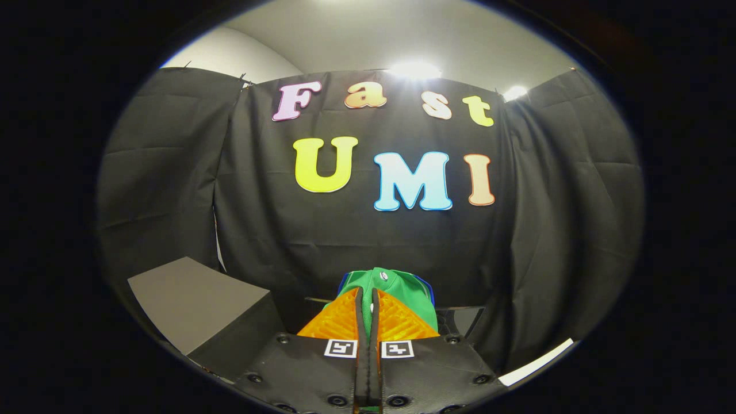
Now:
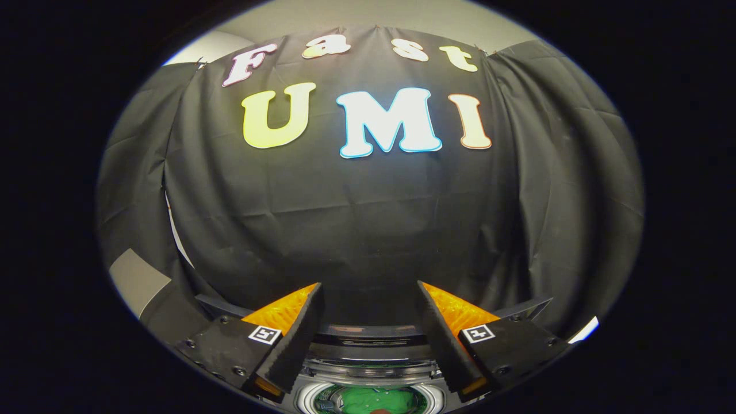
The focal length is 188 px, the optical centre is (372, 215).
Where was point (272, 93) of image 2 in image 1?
[321, 142]
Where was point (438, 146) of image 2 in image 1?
[449, 206]
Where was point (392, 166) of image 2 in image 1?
[412, 219]
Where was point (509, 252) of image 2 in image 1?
[501, 288]
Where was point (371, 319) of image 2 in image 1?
hidden
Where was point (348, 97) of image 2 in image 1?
[383, 157]
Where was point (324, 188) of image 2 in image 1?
[359, 231]
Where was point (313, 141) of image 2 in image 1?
[353, 192]
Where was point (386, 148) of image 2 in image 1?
[409, 206]
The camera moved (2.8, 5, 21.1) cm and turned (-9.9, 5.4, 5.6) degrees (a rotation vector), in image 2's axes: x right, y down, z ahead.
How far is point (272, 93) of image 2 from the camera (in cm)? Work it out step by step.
Same point in image 1: (321, 142)
Lens distortion: too large to triangulate
Depth by eye ~ 51.6 cm
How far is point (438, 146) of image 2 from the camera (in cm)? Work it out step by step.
Same point in image 1: (449, 206)
Lens distortion: too large to triangulate
Depth by eye ~ 57.5 cm
